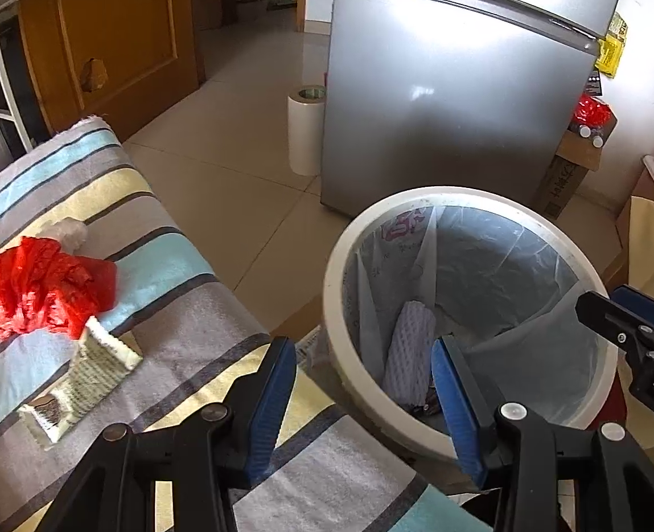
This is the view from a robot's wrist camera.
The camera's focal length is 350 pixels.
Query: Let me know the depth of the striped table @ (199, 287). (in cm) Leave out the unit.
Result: 18.7
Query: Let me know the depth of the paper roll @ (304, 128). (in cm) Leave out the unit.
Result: 90.3
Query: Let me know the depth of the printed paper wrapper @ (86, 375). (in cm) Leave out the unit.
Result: 13.4
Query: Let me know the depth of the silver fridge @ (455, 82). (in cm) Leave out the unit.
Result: 51.8
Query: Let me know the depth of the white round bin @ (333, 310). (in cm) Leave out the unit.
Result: 22.5
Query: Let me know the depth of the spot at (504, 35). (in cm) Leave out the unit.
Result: 41.6
